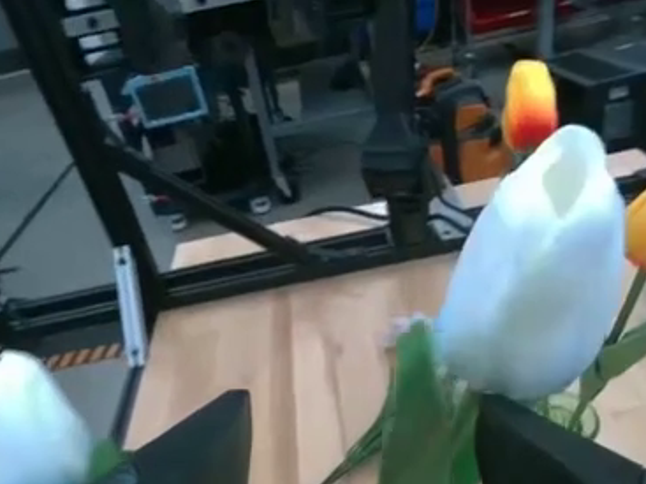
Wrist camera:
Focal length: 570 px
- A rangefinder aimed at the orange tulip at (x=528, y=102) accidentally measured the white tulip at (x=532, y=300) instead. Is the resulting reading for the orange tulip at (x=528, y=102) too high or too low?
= too low
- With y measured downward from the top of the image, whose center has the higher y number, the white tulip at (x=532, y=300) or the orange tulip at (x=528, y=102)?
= the white tulip
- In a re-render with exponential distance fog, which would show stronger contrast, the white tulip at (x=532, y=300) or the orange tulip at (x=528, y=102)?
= the white tulip
